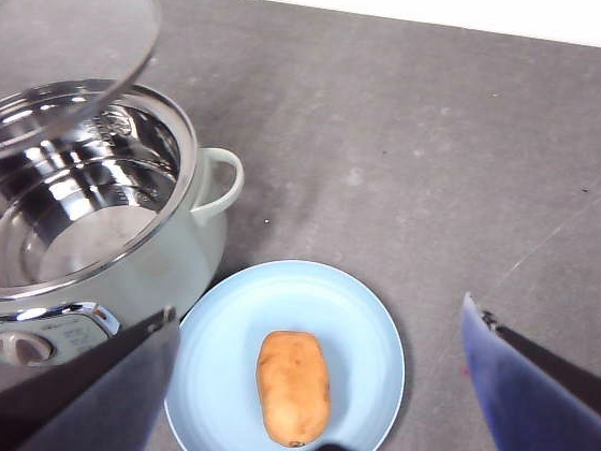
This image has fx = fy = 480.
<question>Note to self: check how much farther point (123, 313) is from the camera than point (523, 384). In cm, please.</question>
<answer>About 28.7cm further away.</answer>
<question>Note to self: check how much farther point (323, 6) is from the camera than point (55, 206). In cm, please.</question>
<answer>About 27.3cm further away.</answer>
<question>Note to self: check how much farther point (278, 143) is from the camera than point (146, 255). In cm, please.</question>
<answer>About 22.8cm further away.</answer>
